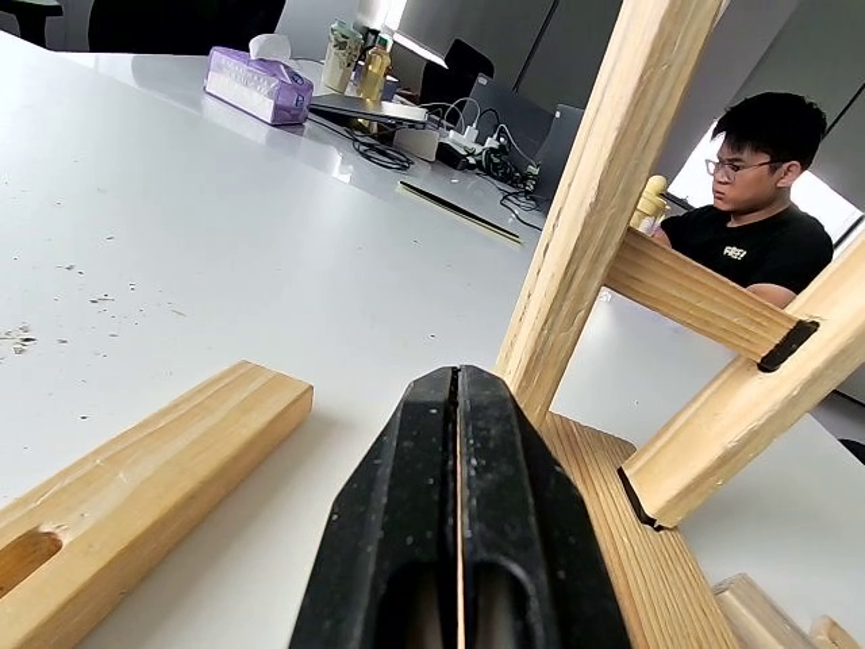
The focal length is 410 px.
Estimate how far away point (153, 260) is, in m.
0.236
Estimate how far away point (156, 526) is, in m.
0.117
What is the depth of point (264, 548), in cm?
14.4
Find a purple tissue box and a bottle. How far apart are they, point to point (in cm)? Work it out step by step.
Purple tissue box: at (265, 88), depth ≈ 54.6 cm
Bottle: at (376, 64), depth ≈ 104.0 cm
Gap in the image plane ≈ 38.2 cm
Depth gap = 104.0 - 54.6 = 49.4 cm
Total distance = √(gap in the image plane² + depth gap²) = √(38.2² + 49.4²) = 62.4 cm
